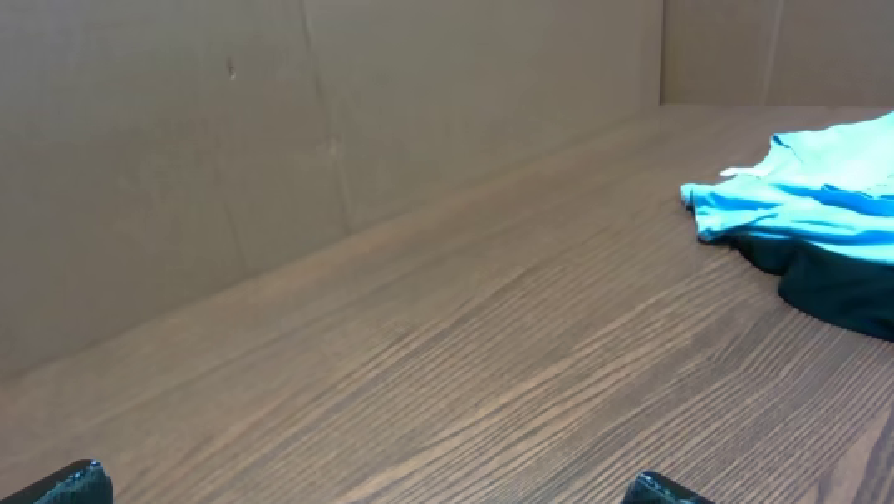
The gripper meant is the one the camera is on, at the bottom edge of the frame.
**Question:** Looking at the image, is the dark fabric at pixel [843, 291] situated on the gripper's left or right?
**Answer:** Right

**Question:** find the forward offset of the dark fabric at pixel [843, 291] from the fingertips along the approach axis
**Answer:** About 27.6 cm

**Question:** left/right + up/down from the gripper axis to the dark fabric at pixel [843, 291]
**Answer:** Right 33.9 cm, down 9.0 cm

